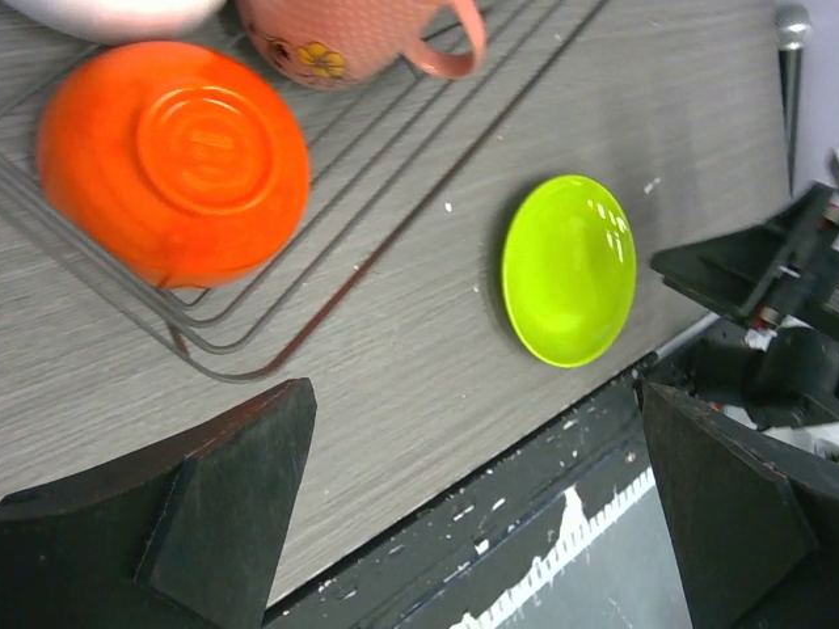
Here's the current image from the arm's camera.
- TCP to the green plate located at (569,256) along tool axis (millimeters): 254
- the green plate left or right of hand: right
